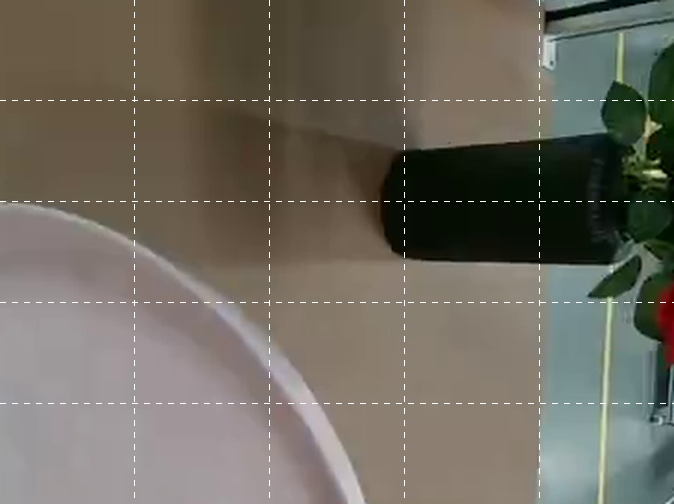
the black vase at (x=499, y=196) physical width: 0.09 meters.
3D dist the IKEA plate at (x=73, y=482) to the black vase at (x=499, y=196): 0.41 meters.
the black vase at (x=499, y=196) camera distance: 0.53 meters.
